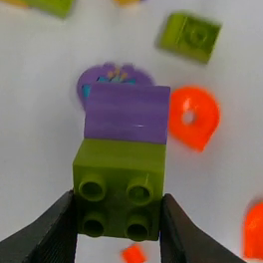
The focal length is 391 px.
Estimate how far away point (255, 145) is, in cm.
33.7
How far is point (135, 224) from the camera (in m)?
0.140
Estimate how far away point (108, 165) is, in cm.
13.0
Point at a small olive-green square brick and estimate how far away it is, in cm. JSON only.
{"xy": [189, 33], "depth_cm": 33.1}
